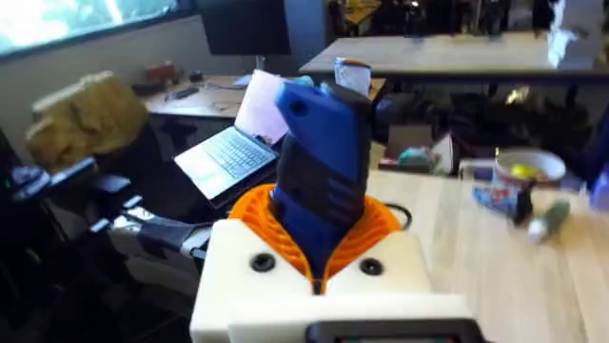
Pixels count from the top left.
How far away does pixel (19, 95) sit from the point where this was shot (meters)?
1.561 meters.
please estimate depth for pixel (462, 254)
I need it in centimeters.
65.1 centimeters.
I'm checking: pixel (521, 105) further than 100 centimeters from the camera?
Yes.
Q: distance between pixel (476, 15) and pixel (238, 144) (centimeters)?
395.4 centimeters.
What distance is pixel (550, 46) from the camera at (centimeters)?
193.0 centimeters.
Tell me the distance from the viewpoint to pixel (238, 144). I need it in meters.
1.056 meters.
